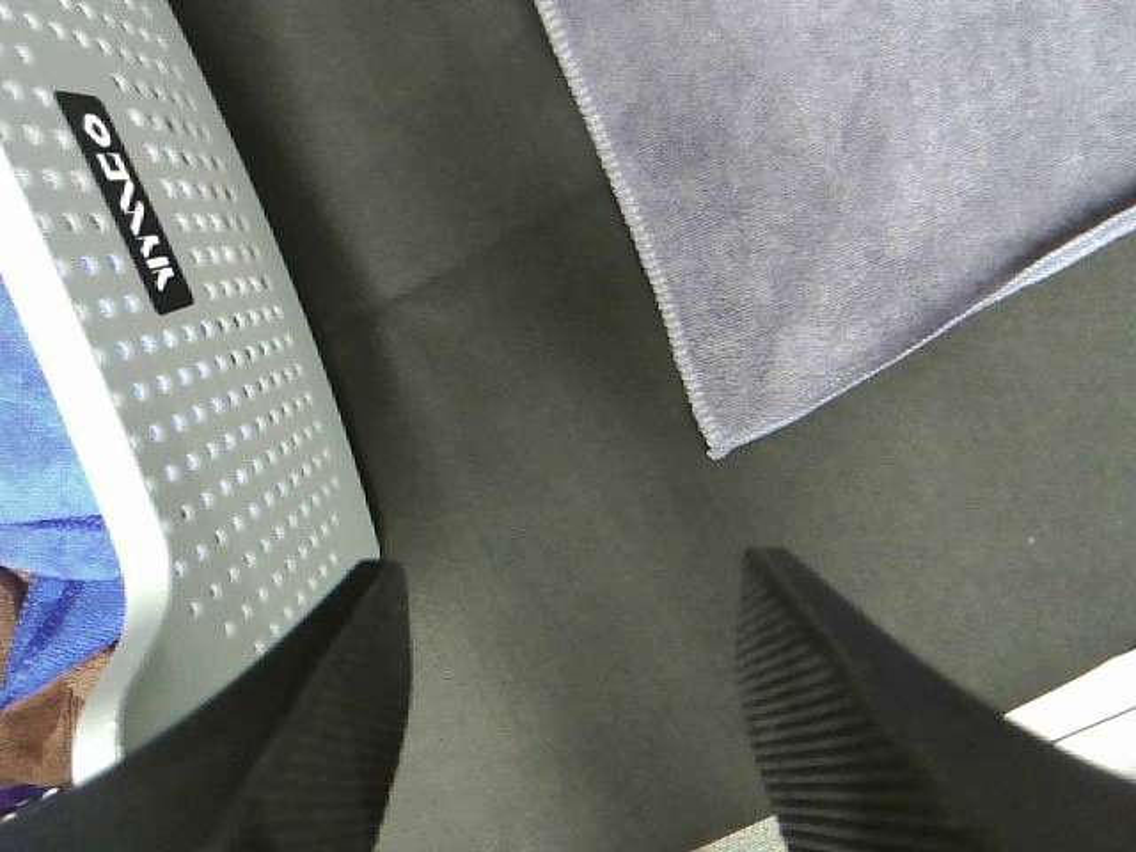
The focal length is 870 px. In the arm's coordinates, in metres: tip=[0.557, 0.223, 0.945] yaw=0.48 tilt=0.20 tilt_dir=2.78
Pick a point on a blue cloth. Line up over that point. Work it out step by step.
Blue cloth: pixel (54, 531)
Going straight down, the gripper lands at: (630, 350)
Offset right in the image ~ -0.193 m
Offset up in the image ~ -0.059 m
Image right, in the arm's axes = (cos(yaw), sin(yaw)) = (cos(0.48), sin(0.48)) = (0.887, 0.462)
Image up, in the arm's axes = (-sin(yaw), cos(yaw)) = (-0.462, 0.887)
Move = offset right * image right + offset up * image up = -0.193 * (0.887, 0.462) + (-0.059) * (-0.462, 0.887) = (-0.144, -0.141) m
Goal = tip + move = (0.557, 0.223) + (-0.144, -0.141) = (0.413, 0.082) m
Distance to move = sqrt((-0.144)**2 + (-0.141)**2) = 0.202 m
Lined up before the move (within 0.02 m)? 0.202 >= 0.02, so no
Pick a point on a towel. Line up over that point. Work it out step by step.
Towel: pixel (842, 173)
Going straight down, the gripper lands at: (630, 350)
Offset right in the image ~ 0.072 m
Offset up in the image ~ 0.066 m
Image right, in the arm's axes = (cos(yaw), sin(yaw)) = (cos(0.48), sin(0.48)) = (0.887, 0.462)
Image up, in the arm's axes = (-sin(yaw), cos(yaw)) = (-0.462, 0.887)
Move = offset right * image right + offset up * image up = 0.072 * (0.887, 0.462) + 0.066 * (-0.462, 0.887) = (0.033, 0.092) m
Goal = tip + move = (0.557, 0.223) + (0.033, 0.092) = (0.590, 0.315) m
Distance to move = sqrt(0.033**2 + 0.092**2) = 0.098 m
Lined up before the move (within 0.02 m)? 0.098 >= 0.02, so no
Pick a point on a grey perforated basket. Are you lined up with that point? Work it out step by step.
Grey perforated basket: pixel (199, 407)
Going straight down, the gripper lands at: (630, 350)
Offset right in the image ~ -0.109 m
Offset up in the image ~ 0.001 m
Image right, in the arm's axes = (cos(yaw), sin(yaw)) = (cos(0.48), sin(0.48)) = (0.887, 0.462)
Image up, in the arm's axes = (-sin(yaw), cos(yaw)) = (-0.462, 0.887)
Move = offset right * image right + offset up * image up = -0.109 * (0.887, 0.462) + 0.001 * (-0.462, 0.887) = (-0.097, -0.049) m
Goal = tip + move = (0.557, 0.223) + (-0.097, -0.049) = (0.460, 0.174) m
Distance to move = sqrt((-0.097)**2 + (-0.049)**2) = 0.109 m
Lined up (within 0.02 m)? 0.109 >= 0.02, so no
